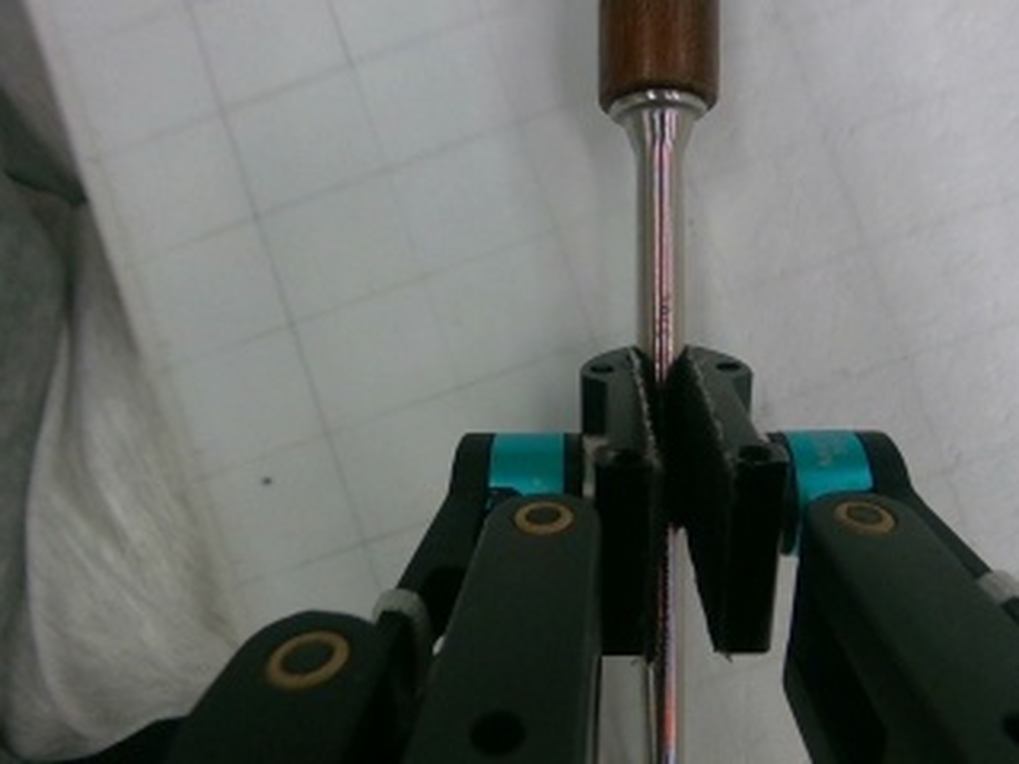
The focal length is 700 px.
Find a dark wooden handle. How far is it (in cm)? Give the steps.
Position in the image: (657, 33)
Edge pixels: (600, 55), (718, 55)
Size in the image = 718 - 600 = 118 px
True size ≈ 1.5 cm
Distance from the camera = focal length · true size / size in the image = 700 · 1.5 / 118 = 8.9 cm
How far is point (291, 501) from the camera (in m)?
0.12
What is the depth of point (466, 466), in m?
0.08
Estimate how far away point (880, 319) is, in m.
0.11
